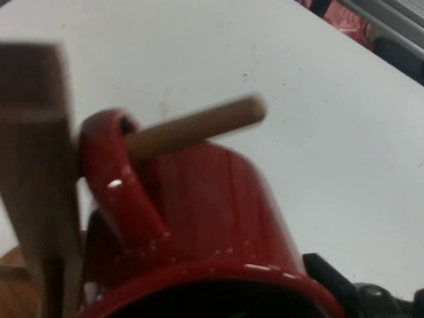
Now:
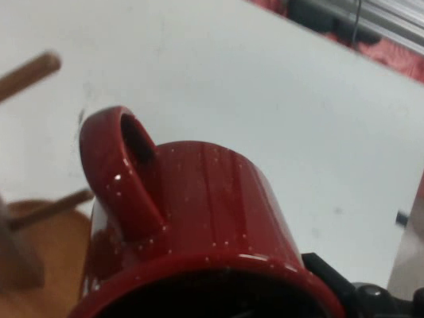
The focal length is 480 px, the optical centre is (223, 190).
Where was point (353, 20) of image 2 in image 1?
out of view
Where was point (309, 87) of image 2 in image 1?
[407, 141]
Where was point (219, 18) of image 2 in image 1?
[315, 50]
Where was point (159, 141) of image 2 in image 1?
hidden
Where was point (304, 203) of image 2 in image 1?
[390, 278]
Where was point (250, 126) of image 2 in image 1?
[336, 176]
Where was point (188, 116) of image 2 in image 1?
[268, 155]
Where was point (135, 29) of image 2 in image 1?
[224, 49]
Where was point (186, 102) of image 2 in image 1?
[269, 138]
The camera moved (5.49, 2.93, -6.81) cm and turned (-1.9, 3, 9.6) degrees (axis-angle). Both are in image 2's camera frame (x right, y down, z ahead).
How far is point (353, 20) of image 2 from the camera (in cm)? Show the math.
Same point in image 1: out of view, so can't triangulate
Estimated depth ≈ 84.4 cm
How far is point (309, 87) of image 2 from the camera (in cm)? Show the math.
Same point in image 1: (407, 141)
Lens distortion: small
Corrected for the turn = (407, 141) rotated by (1.9, -3, -9.6) degrees = (368, 98)
Shift in x = 368 - 309 = 59 px
Pixels from centre = 368 - 223 = 145 px
Depth = (focal length * move right - pixels from centre * move ahead) / shift = (480 * 5.49 - 145 * (-6.81)) / 59 = (2635.2 - (-987.45)) / 59 = 3622.65 / 59 = 61.4 cm
